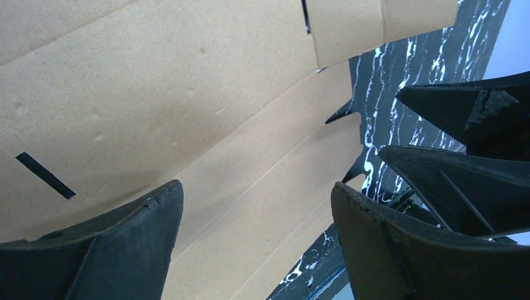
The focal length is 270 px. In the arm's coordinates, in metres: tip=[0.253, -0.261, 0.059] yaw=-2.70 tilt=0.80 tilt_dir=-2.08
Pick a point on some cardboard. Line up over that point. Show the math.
Cardboard: pixel (162, 90)
Where the gripper would land: (216, 158)
Error right in the image ≈ -0.029 m
Error up in the image ≈ 0.049 m
Image right, in the arm's axes = (cos(yaw), sin(yaw)) = (cos(-2.70), sin(-2.70)) = (-0.904, -0.427)
Image up, in the arm's axes = (-sin(yaw), cos(yaw)) = (0.427, -0.904)
Move = error right × image right + error up × image up = -0.029 × (-0.904, -0.427) + 0.049 × (0.427, -0.904) = (0.047, -0.032) m
New position = tip + move = (0.253, -0.261) + (0.047, -0.032) = (0.300, -0.293) m
Distance to move = √(0.047² + (-0.032)²) = 0.057 m
Lined up to begin with (within 0.02 m)? 0.057 ≥ 0.02, so no
